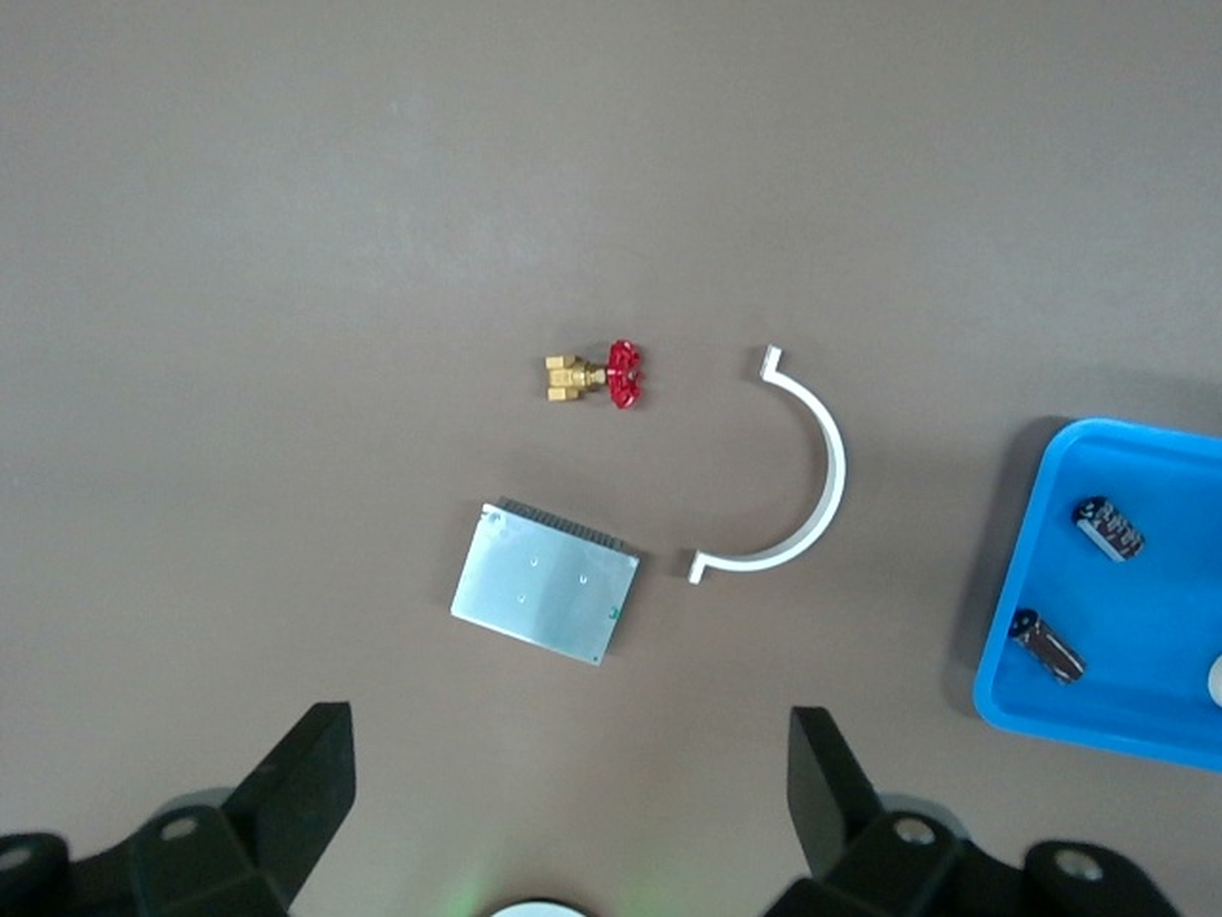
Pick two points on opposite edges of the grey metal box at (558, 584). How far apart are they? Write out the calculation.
Real size: about 13.1 cm
Opposite edges: (468, 552), (622, 608)
Size in pixels = sqrt((622 - 468)^2 + (608 - 552)^2) = 164 px
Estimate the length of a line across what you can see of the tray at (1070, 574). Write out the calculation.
Real size: about 26.7 cm
Opposite edges: (1093, 748), (1156, 428)
Size in pixels = sqrt((1156 - 1093)^2 + (748 - 428)^2) = 326 px
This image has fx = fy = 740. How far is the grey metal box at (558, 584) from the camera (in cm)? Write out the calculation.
Depth = focal length * real size / size in pixels = 740 * 13.1 / 164 = 59.1 cm
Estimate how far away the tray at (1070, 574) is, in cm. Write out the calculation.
Depth = focal length * real size / size in pixels = 740 * 26.7 / 326 = 60.6 cm
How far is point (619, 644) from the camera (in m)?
0.639
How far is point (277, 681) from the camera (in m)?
0.662
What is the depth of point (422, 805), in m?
0.678
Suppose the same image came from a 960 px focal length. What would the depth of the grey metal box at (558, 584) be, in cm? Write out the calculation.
Depth = focal length * real size / size in pixels = 960 * 13.1 / 164 = 76.7 cm
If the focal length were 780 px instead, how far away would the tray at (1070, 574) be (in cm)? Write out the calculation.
Depth = focal length * real size / size in pixels = 780 * 26.7 / 326 = 63.9 cm
